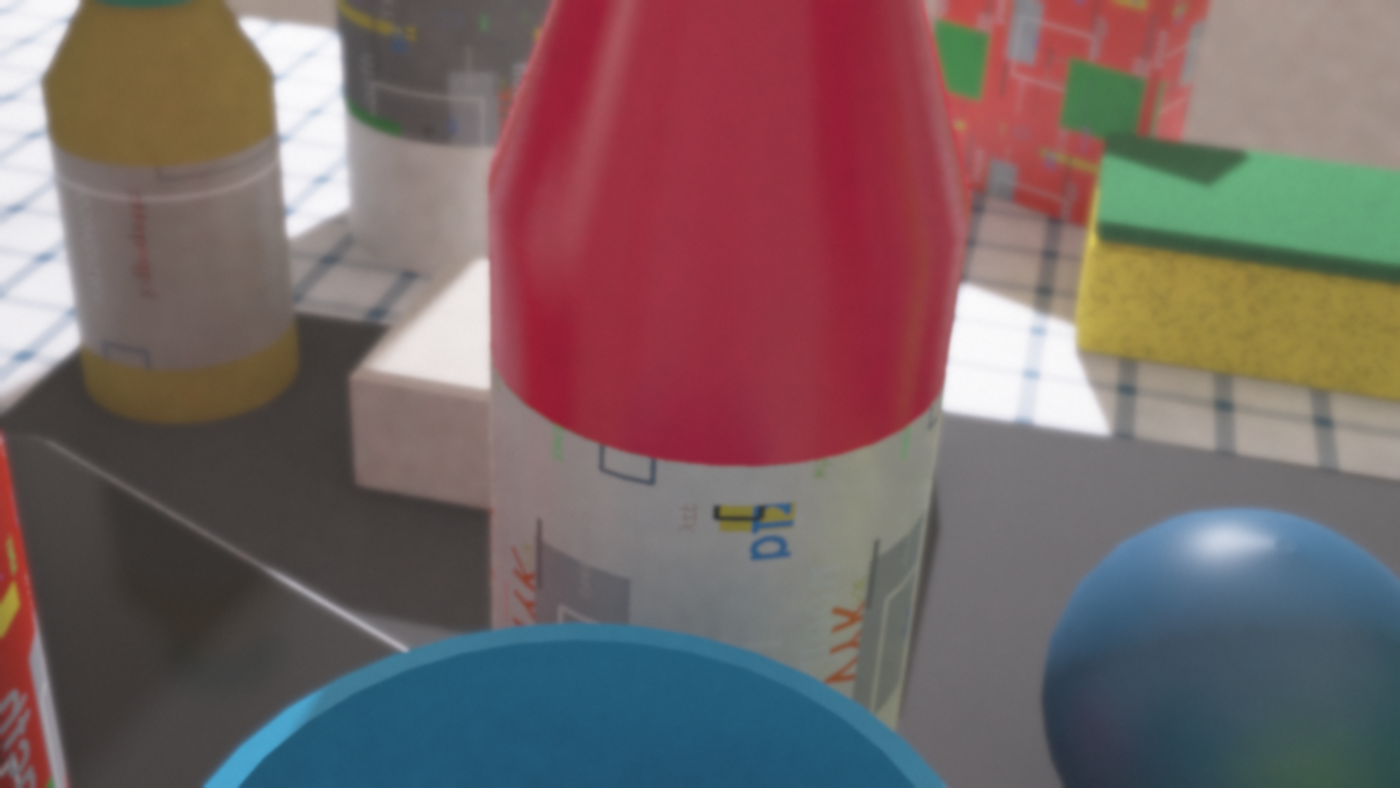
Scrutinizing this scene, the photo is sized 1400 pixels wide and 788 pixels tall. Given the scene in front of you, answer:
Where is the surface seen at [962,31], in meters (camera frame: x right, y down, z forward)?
(0.082, -0.113, 0.533)

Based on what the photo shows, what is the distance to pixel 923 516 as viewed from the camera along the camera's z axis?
0.227 meters

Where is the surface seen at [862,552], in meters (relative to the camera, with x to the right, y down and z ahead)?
(0.020, 0.020, 0.214)

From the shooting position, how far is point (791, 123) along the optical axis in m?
0.185

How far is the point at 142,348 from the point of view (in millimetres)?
401

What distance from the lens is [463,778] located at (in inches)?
7.72

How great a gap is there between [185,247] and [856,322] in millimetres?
238

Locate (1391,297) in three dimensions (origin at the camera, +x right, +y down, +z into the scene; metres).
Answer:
(0.175, -0.024, 0.436)

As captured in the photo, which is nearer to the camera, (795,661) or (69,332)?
(795,661)

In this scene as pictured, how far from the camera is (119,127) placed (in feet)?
1.222

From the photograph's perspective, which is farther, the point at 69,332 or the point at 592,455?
the point at 69,332

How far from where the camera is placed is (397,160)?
18.49 inches

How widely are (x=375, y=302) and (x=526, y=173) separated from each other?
0.280 metres

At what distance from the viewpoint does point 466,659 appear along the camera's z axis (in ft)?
0.615

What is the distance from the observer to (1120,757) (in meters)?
0.272

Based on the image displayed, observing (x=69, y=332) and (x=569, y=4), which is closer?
(x=569, y=4)

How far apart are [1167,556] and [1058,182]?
0.271m

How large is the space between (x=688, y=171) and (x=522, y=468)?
1.92 inches

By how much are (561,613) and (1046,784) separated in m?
0.139

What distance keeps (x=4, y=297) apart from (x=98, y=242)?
0.088 metres

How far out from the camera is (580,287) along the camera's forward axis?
19.4cm

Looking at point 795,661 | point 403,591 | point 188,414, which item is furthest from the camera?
point 188,414

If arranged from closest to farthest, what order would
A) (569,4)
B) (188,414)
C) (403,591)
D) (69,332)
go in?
1. (569,4)
2. (403,591)
3. (188,414)
4. (69,332)
